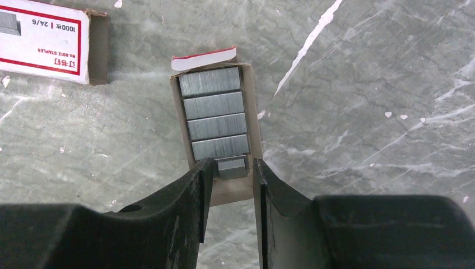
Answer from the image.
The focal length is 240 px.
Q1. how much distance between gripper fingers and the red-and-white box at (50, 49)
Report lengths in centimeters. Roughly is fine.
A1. About 11 cm.

